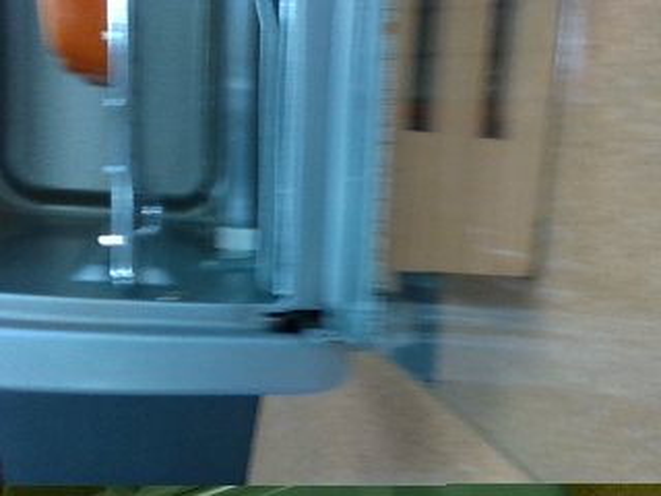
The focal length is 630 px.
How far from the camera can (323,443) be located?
1.532 feet

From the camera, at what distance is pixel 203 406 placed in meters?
0.711

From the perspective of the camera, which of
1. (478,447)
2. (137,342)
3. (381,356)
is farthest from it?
(381,356)

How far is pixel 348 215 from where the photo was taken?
18.3 centimetres

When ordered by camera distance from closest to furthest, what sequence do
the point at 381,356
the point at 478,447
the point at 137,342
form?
the point at 137,342 < the point at 478,447 < the point at 381,356

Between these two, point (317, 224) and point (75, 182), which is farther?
point (75, 182)

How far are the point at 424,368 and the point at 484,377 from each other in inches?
2.23

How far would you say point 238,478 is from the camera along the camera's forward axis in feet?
2.519

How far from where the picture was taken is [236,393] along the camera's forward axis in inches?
7.30

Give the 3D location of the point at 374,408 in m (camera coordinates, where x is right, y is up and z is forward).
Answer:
(0.019, -0.093, 0.366)

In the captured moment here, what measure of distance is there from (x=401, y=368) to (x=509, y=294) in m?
0.113

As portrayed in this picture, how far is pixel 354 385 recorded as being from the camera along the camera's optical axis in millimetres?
403

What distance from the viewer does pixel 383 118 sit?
0.169 meters

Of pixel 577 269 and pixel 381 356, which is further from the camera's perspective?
pixel 381 356

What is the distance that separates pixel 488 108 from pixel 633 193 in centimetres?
5.0

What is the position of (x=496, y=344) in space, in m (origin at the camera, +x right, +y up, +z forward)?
(0.058, -0.037, 0.238)

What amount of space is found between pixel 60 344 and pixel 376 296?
88 millimetres

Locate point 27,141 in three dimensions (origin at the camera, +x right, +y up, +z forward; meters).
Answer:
(-0.185, 0.062, 0.376)

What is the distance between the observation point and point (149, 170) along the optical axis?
38.9 cm

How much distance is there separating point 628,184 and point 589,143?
21 mm

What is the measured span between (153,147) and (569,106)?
267 mm

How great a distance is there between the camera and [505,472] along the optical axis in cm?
23.4

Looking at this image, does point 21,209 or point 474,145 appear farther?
point 21,209
